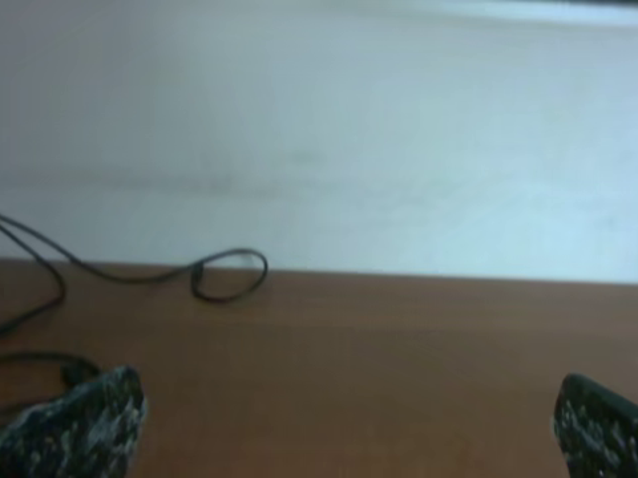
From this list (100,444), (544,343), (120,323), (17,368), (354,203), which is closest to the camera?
(100,444)

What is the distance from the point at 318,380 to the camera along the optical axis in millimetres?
428

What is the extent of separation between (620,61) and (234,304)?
0.596 meters

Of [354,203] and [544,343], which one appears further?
[354,203]

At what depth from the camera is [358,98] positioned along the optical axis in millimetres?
572

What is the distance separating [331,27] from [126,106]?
11.43 inches

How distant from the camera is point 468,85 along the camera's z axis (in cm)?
55.5

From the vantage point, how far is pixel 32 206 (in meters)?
0.657

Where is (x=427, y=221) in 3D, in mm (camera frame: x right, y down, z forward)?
(160, -26, 623)

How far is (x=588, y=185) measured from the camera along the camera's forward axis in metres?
0.588

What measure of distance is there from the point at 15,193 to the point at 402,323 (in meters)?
0.573

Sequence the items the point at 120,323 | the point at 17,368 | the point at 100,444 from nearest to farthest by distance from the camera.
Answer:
the point at 100,444
the point at 17,368
the point at 120,323

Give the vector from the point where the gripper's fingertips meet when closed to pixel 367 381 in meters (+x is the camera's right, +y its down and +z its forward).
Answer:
(0.040, 0.108, 0.330)

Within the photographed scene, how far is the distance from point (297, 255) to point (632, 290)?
513 mm

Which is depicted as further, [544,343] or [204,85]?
[204,85]

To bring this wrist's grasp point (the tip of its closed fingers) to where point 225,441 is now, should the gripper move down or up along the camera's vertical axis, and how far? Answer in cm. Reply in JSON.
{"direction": "down", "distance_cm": 13.2}

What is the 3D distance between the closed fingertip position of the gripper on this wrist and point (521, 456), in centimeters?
32.3

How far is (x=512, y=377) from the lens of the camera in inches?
16.88

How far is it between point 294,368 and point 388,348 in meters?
0.108

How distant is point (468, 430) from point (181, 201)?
48.0 centimetres

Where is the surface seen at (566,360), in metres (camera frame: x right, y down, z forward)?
(0.276, 0.136, 0.454)

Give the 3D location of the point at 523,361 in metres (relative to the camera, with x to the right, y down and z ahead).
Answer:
(0.223, 0.135, 0.452)

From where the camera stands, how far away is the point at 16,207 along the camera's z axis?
0.659 meters

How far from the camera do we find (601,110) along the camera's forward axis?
1.810 ft

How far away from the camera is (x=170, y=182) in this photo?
63.0 centimetres

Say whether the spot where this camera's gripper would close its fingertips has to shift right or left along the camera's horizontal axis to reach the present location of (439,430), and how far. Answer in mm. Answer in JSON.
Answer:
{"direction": "right", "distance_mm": 96}
